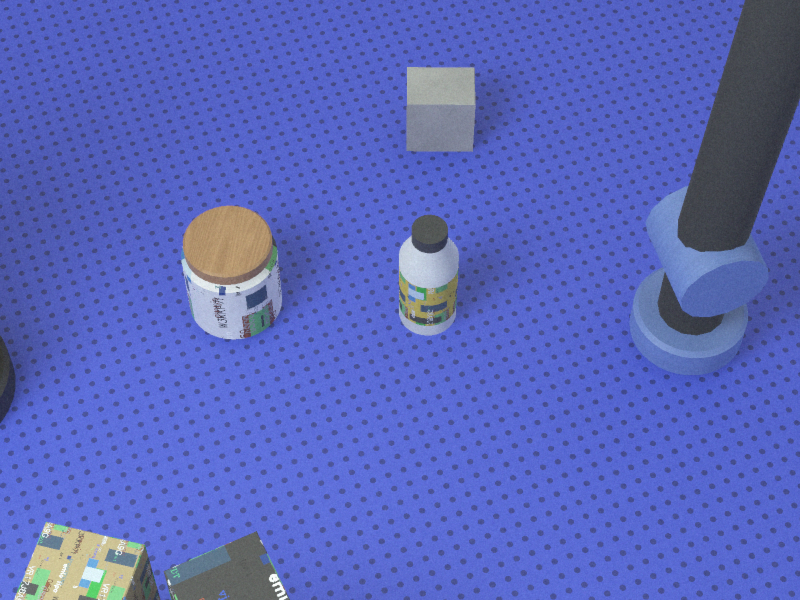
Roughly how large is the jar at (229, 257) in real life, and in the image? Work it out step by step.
Actual size ≈ 11.6 cm
Opposite edges: (224, 206), (237, 338)
Size in the image = sqrt((237 - 224)^2 + (338 - 206)^2) = 133 px
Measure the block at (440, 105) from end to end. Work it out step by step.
Actual size ≈ 7.8 cm
Opposite edges: (440, 150), (441, 67)
Size in the image = sqrt((441 - 440)^2 + (150 - 67)^2) = 83 px
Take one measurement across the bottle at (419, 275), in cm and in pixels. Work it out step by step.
Actual size ≈ 4.8 cm
Opposite edges: (399, 275), (457, 275)
Size in the image = 457 - 399 = 58 px
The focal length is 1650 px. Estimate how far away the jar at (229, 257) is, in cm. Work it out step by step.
Distance = focal length * actual size / size in the image = 1650 * 11.6 / 133 = 143.9 cm
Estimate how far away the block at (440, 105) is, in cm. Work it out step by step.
Distance = focal length * actual size / size in the image = 1650 * 7.8 / 83 = 155.1 cm
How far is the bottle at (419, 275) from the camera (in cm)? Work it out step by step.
Distance = focal length * actual size / size in the image = 1650 * 4.8 / 58 = 136.6 cm
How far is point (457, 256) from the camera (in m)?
1.371
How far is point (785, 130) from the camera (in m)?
1.186
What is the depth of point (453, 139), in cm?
153.0
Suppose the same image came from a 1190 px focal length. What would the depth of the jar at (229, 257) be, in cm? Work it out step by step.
Distance = focal length * actual size / size in the image = 1190 * 11.6 / 133 = 103.8 cm
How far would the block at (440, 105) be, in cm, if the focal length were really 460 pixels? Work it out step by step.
Distance = focal length * actual size / size in the image = 460 * 7.8 / 83 = 43.2 cm
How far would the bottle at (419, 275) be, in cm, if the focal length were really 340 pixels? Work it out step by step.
Distance = focal length * actual size / size in the image = 340 * 4.8 / 58 = 28.1 cm
